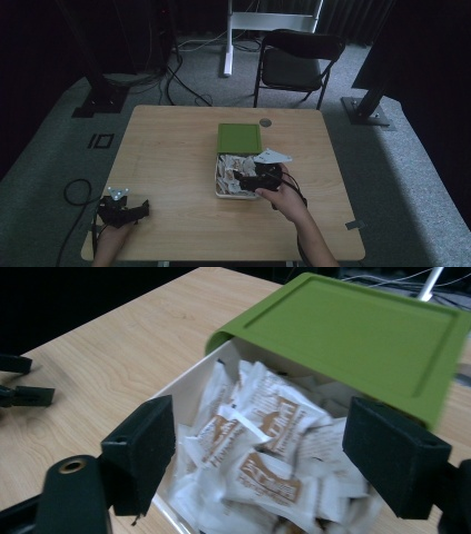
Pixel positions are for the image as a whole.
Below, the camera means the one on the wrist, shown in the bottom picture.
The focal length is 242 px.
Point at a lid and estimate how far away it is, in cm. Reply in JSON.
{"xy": [356, 334], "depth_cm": 16.9}
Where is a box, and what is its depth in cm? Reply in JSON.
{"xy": [183, 385], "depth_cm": 17.1}
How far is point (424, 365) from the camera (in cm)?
14.4
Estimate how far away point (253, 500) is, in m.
0.152
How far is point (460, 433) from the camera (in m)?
0.252
